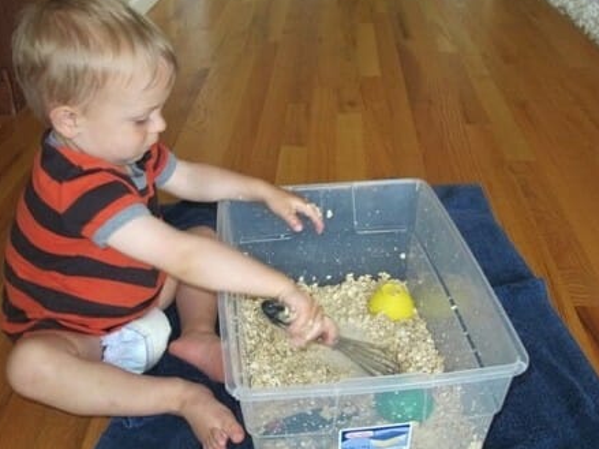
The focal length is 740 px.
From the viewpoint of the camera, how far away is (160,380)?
871mm

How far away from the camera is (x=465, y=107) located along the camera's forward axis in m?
1.77

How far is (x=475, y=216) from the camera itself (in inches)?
50.5

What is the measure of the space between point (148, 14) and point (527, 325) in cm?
190

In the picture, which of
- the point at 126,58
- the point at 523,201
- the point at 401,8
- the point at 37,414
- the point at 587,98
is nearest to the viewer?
the point at 126,58

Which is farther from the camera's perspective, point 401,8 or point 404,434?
point 401,8

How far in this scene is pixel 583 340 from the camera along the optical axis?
1032mm

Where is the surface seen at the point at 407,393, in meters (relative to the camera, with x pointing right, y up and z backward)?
(0.11, -0.18, -0.77)

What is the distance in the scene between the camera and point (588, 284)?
114 cm

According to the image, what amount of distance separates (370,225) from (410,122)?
2.03ft

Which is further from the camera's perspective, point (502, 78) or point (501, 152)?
point (502, 78)

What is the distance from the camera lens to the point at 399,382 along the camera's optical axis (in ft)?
2.47

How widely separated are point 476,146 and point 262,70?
69cm

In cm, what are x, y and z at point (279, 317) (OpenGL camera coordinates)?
(-3, -11, -91)

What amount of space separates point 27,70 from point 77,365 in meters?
0.32

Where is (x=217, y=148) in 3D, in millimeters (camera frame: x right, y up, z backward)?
(-174, 162, -1570)

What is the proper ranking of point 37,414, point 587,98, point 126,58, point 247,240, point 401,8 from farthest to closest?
point 401,8 → point 587,98 → point 247,240 → point 37,414 → point 126,58

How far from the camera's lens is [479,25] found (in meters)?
2.36

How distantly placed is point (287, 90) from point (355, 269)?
84 cm

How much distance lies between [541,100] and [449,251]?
0.93 m

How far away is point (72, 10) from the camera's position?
0.74m

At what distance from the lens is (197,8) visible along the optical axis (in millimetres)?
2571

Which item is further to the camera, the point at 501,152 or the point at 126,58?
the point at 501,152
